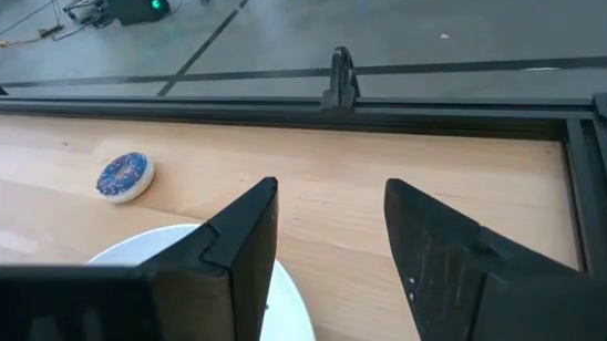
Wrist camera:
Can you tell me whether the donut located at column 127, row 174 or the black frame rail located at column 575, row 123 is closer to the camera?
black frame rail
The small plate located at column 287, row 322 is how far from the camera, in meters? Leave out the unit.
0.171
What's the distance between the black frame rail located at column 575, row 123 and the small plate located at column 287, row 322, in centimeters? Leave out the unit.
20.3
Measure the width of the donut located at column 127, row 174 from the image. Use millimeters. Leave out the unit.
45
